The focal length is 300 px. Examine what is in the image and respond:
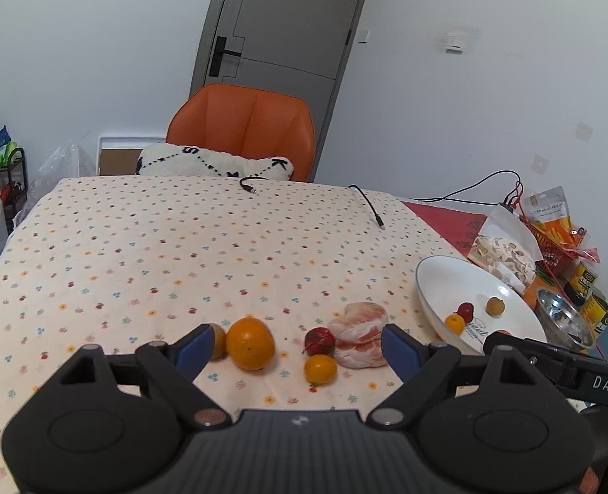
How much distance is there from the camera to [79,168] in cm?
117.9

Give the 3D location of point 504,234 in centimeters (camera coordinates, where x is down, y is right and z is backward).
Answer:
(-2.6, 37.5, -47.7)

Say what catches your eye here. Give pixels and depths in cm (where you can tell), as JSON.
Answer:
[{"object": "large round orange", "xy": [250, 343], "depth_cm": 20.5}, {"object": "brownish round fruit", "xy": [217, 341]}, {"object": "small yellow-orange fruit", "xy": [320, 368], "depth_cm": 21.6}, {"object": "small dark red fruit", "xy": [320, 341], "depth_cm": 23.6}, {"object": "bench", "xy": [180, 245], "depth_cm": 33.5}]

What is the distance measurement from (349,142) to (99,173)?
4.676 ft

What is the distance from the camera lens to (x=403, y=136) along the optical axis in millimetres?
1292

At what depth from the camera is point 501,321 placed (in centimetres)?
34.9

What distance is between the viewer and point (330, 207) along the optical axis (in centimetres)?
54.8

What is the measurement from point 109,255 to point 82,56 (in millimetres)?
1577

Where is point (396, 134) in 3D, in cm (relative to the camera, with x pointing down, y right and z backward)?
(-53.6, 44.3, -133.0)

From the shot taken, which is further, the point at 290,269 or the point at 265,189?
the point at 265,189

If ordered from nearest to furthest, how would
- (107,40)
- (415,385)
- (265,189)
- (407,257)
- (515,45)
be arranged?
(415,385)
(407,257)
(265,189)
(515,45)
(107,40)

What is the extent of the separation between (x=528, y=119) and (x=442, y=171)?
433mm

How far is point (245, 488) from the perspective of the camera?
0.038 meters

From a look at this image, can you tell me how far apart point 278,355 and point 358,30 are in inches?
76.62

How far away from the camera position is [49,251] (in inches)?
9.97

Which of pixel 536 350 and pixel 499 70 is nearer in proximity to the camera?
pixel 536 350

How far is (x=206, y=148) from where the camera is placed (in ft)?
3.029

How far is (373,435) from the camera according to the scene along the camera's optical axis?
52 millimetres
